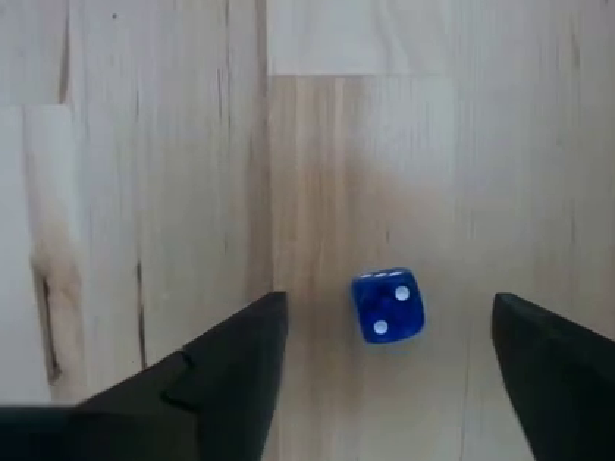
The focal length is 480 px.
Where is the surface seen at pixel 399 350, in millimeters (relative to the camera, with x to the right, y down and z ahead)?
(22, 29, 113)

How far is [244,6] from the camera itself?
11.1 centimetres

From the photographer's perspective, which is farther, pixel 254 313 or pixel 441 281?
pixel 441 281

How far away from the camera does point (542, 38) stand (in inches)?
4.33

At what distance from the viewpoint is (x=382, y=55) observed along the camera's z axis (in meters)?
0.111

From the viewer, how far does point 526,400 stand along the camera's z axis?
0.283ft

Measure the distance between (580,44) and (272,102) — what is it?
0.076 meters

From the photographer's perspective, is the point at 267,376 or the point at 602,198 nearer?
the point at 267,376

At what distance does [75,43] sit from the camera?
0.111 m

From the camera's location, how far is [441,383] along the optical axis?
0.373ft

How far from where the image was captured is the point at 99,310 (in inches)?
4.47

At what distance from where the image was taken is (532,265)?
0.112 meters

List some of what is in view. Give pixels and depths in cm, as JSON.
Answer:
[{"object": "tiny blue die", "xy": [386, 306], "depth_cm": 10.0}]

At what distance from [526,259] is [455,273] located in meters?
0.018

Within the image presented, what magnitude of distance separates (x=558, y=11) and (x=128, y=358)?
131mm

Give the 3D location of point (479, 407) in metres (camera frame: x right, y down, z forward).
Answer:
(0.042, 0.043, 0.114)

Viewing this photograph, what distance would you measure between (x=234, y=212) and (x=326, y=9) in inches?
2.04
